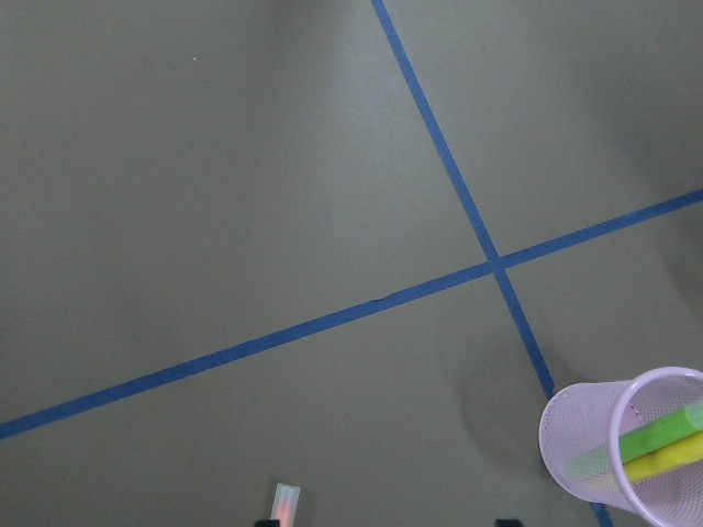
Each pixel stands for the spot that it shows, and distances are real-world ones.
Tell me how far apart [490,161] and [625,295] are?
0.152m

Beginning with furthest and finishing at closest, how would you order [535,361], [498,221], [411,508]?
[498,221] > [535,361] > [411,508]

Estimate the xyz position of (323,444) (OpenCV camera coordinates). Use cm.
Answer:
(-2.0, 12.5, 35.7)

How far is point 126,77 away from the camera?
420 mm

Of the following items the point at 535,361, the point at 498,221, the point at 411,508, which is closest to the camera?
the point at 411,508

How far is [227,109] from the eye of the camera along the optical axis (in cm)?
41.9

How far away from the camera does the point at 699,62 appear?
0.472 m

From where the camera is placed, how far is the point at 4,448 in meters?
0.340

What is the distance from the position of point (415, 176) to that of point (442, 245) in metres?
0.062

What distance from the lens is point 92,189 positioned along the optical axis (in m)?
0.392

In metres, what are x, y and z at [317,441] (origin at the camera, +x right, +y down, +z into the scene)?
(-0.023, 0.124, 0.357)

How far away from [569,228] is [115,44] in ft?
1.335

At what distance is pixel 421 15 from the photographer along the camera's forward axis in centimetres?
46.0

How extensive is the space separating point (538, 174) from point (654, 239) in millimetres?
108

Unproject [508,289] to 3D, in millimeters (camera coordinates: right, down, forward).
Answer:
(122, 18, 399)

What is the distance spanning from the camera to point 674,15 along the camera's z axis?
1.588 ft

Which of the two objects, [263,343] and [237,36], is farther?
[237,36]

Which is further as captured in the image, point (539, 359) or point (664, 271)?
point (664, 271)

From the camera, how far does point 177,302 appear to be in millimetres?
375

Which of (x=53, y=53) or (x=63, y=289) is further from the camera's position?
(x=53, y=53)

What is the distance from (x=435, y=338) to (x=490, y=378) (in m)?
0.050

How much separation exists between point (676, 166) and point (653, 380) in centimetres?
23.5

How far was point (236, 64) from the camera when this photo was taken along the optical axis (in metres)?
0.431
